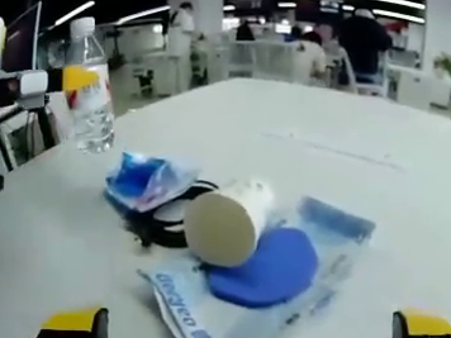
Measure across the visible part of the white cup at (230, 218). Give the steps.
Real size ≈ 6.3 cm
Endpoints: (220, 189), (245, 260)
Size in the image = √((245 - 220)² + (260 - 189)²) = 75 px
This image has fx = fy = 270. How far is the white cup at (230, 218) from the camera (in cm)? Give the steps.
Depth = focal length · real size / size in the image = 270 · 6.3 / 75 = 22.7 cm
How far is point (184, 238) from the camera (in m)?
0.278
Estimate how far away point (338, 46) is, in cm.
222.6
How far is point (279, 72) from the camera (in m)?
2.543
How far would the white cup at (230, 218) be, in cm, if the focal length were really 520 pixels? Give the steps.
Depth = focal length · real size / size in the image = 520 · 6.3 / 75 = 43.7 cm
